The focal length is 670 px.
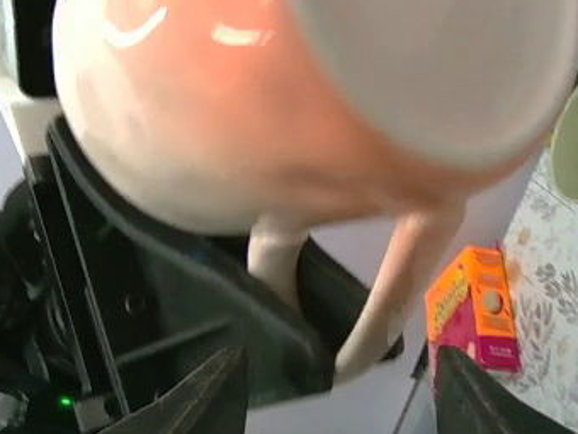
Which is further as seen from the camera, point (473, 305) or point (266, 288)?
point (473, 305)

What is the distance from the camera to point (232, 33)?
10.7 cm

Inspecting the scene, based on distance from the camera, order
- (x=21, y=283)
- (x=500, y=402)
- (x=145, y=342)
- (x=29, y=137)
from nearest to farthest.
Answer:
(x=500, y=402) → (x=145, y=342) → (x=29, y=137) → (x=21, y=283)

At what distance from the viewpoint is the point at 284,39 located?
0.334 feet

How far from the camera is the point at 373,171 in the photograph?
11.0 centimetres

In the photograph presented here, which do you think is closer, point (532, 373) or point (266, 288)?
point (266, 288)

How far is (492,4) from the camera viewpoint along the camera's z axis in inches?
4.54

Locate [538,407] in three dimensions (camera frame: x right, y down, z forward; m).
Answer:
(0.217, 0.165, 0.553)

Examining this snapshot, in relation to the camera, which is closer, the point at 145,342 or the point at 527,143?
the point at 527,143

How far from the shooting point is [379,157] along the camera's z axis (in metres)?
0.107

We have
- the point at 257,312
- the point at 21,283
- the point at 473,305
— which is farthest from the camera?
the point at 473,305

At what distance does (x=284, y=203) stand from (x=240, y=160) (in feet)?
0.045

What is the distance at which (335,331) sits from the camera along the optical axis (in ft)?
0.540

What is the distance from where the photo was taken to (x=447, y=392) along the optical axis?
12.2cm

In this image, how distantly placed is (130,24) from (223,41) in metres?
0.026

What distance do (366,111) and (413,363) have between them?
0.749 metres

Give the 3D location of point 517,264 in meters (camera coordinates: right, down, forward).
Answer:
(0.226, 0.047, 0.640)

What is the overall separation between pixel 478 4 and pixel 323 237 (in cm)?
60.8

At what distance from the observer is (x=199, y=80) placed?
11.7 cm

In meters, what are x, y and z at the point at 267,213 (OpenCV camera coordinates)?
(-0.004, -0.001, 0.139)

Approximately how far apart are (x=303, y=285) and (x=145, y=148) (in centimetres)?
5.7

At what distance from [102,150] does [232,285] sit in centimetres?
4.4

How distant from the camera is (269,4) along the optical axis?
10.1cm
